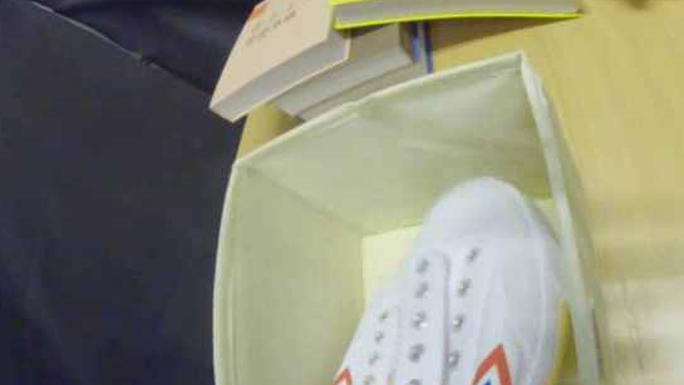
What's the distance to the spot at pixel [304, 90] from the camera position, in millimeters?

433

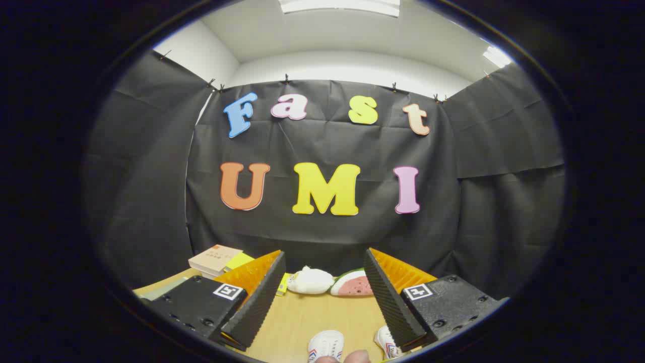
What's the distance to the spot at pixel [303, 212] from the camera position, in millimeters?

796

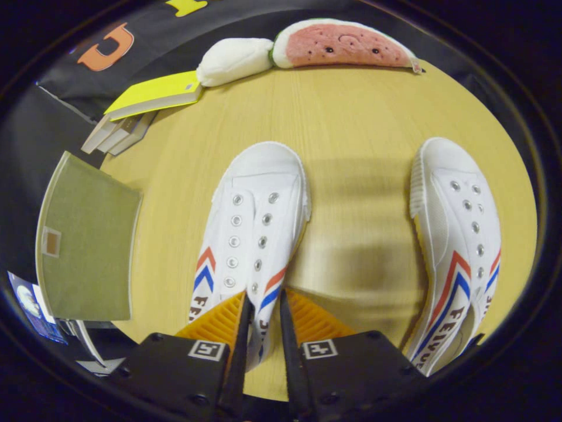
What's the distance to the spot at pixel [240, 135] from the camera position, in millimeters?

237

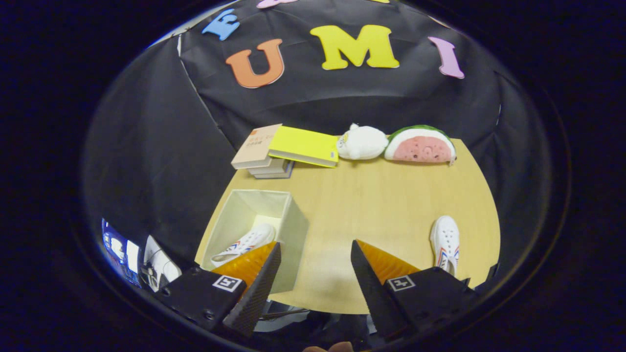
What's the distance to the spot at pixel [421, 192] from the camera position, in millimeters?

428

